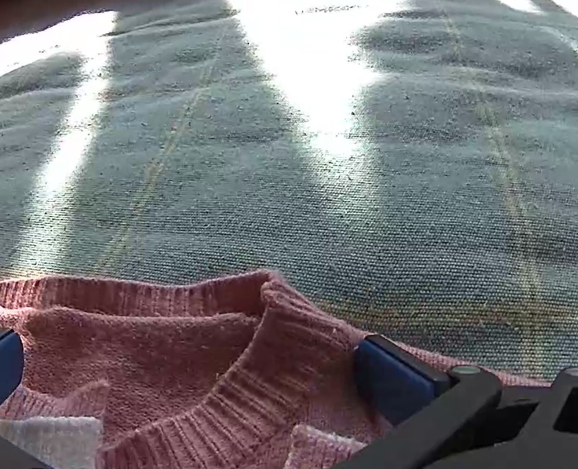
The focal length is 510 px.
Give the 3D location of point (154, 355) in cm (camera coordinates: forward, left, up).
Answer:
(15.5, 4.2, -3.9)

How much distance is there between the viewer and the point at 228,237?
0.195 m

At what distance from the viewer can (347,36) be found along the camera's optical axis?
0.311 metres

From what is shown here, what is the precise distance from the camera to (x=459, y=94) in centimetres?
25.1

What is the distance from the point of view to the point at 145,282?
17.6 centimetres

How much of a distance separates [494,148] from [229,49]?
18.5cm

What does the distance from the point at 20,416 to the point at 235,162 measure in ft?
0.467

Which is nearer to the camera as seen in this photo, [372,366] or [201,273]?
[372,366]

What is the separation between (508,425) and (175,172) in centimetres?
18.5

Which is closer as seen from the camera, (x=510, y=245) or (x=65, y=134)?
(x=510, y=245)

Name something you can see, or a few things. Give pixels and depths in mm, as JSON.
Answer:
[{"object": "bed", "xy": [278, 170], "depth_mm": 221}]

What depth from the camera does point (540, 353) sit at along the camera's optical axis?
0.146 metres

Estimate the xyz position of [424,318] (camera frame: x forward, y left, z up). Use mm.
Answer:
(160, -44, -27)

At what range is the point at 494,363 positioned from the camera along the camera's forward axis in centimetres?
14.4

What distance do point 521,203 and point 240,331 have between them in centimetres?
12.3

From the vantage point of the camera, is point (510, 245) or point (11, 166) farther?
point (11, 166)

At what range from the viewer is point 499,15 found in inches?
12.59

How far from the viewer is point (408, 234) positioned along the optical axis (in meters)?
0.187
